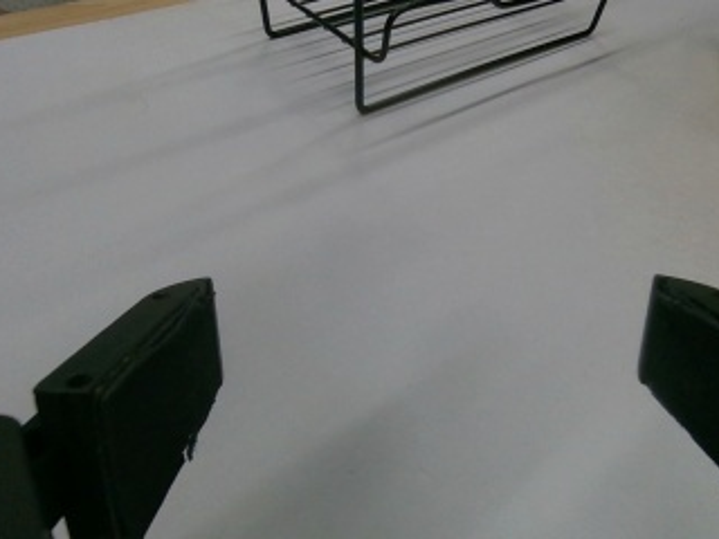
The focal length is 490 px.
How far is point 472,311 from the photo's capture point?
180 mm

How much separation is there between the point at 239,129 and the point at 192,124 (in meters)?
0.025

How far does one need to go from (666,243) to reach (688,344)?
14.9cm

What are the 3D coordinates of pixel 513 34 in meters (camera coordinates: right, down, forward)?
(0.107, -0.163, 0.332)

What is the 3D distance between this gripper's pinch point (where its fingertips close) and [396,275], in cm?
7.8

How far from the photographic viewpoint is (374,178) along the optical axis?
0.230 meters

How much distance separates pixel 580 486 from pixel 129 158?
0.232m

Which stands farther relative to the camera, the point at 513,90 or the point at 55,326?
the point at 513,90

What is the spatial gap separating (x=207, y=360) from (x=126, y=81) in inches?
9.90

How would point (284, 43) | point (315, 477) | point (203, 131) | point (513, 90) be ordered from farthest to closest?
1. point (284, 43)
2. point (513, 90)
3. point (203, 131)
4. point (315, 477)

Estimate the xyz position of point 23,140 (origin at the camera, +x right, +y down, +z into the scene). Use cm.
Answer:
(-16.5, -6.4, 24.5)

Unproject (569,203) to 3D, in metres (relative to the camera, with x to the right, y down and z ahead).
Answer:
(0.097, -0.030, 0.220)

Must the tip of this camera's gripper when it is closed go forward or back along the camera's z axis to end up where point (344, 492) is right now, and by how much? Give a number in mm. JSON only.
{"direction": "forward", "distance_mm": 26}

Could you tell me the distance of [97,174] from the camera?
0.229 metres

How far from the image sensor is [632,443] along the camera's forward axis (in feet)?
0.484

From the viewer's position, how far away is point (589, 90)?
0.936 feet

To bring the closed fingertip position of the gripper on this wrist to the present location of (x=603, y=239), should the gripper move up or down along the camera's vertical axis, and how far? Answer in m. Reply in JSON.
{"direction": "up", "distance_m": 0.021}

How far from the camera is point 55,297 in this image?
7.21 inches

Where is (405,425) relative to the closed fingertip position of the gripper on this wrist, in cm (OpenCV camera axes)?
(0.0, 4.1, 3.9)

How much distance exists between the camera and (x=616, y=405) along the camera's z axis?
156 mm

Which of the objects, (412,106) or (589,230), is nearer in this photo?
(589,230)

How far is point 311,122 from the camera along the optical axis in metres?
0.259

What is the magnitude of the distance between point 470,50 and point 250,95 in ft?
0.481

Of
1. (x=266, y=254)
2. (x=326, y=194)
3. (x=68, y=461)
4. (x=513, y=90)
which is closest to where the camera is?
(x=68, y=461)

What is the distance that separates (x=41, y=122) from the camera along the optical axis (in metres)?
0.256

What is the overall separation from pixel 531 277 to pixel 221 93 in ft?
0.646

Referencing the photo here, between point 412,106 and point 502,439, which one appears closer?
point 502,439
